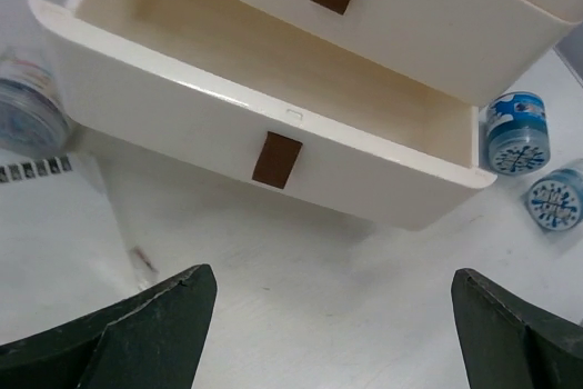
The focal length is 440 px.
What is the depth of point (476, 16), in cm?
24.2
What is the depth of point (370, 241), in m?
0.403
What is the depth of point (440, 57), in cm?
26.7
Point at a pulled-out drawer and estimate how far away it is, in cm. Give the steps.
Position in the image: (171, 67)
Opposite edges: (30, 1), (463, 200)
Size in pixels = sqrt((463 - 30)**2 + (200 - 1)**2) = 477 px
Real size ~ 25.5 cm
Distance from the camera = focal length * real size / size in pixels = 440 * 25.5 / 477 = 23.5 cm
